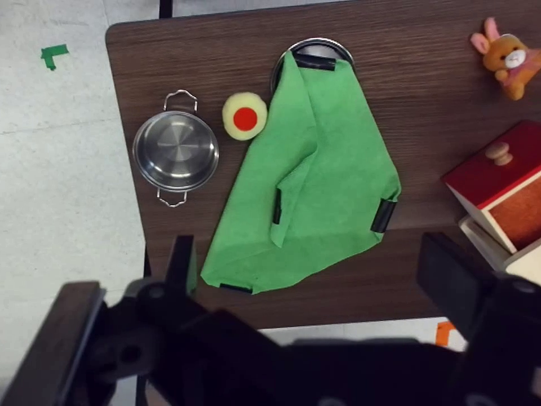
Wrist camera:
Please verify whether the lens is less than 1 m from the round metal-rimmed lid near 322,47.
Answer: yes
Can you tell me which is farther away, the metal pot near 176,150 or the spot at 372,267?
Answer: It's the spot at 372,267.
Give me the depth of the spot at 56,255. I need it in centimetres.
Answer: 144.6 cm, roughly.
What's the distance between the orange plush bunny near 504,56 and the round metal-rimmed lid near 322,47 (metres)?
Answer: approx 0.201 m
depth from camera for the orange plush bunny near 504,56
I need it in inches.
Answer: I'd estimate 18.9 in.
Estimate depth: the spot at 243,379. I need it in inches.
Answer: 3.1 in.
